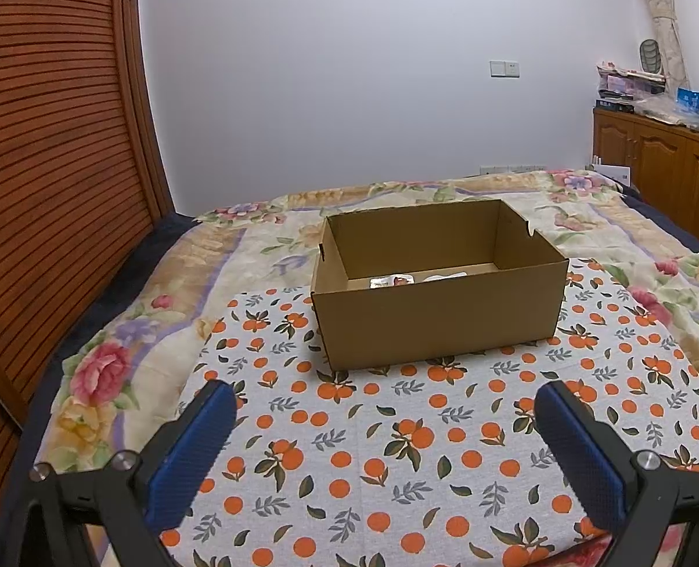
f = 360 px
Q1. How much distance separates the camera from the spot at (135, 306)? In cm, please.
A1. Estimated at 59.2 centimetres.

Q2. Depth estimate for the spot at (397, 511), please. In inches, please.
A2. The camera is 10.9 inches from the spot at (397, 511).

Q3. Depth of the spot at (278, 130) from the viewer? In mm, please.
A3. 1770 millimetres from the camera.

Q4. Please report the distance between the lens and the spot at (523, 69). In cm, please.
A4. 153.0 centimetres, roughly.

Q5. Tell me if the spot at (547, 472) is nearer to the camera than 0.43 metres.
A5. yes

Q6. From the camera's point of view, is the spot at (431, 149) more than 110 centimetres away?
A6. yes

